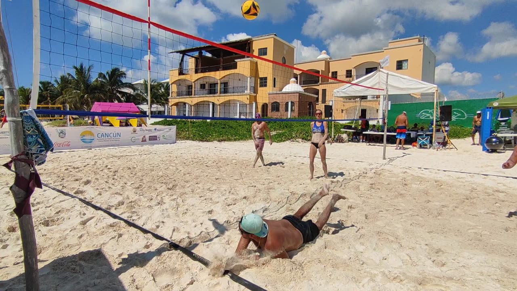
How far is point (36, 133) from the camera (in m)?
1.711
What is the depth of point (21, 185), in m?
1.650
